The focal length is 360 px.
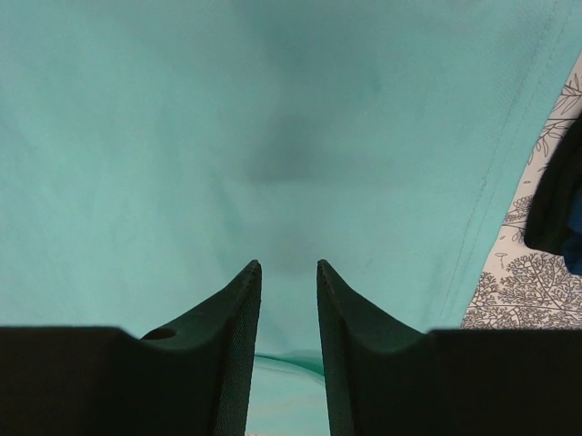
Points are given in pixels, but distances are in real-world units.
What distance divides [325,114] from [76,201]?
16.5cm

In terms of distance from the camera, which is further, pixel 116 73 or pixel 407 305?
pixel 407 305

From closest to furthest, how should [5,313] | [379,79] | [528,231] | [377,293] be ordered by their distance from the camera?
[379,79], [528,231], [377,293], [5,313]

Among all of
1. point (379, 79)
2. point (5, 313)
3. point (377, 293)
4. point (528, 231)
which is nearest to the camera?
point (379, 79)

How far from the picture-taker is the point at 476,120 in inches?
6.93

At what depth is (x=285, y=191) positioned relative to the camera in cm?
20.6

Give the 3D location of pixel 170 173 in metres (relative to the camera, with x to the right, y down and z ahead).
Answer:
(-0.071, -0.029, 0.209)

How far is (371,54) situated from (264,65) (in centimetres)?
5.2

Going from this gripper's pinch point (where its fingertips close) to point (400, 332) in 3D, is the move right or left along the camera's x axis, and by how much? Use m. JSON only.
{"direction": "right", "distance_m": 0.025}

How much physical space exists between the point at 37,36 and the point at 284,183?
147 millimetres

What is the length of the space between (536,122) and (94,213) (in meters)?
0.257

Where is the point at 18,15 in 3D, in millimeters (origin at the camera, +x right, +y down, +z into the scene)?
(-136, -103, 176)

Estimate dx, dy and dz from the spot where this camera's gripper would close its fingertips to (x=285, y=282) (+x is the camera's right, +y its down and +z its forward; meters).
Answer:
(-0.003, 0.021, 0.088)

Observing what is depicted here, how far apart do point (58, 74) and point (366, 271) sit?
0.680 ft

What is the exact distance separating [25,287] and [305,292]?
0.699ft

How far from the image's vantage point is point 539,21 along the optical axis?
0.504ft

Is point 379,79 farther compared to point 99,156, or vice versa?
point 99,156

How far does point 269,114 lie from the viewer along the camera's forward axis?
0.611ft

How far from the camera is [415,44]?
0.163 m

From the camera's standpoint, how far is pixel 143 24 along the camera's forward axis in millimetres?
172

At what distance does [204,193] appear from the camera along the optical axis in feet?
0.698

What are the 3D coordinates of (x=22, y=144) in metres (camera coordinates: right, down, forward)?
(-0.160, -0.046, 0.210)

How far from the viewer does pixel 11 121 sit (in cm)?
20.4

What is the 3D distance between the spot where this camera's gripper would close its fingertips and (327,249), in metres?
0.076

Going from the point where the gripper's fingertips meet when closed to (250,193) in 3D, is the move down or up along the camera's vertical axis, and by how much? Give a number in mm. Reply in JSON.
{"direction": "up", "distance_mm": 36}

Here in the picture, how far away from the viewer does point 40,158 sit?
21.3 centimetres

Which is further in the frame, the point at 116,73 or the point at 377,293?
the point at 377,293
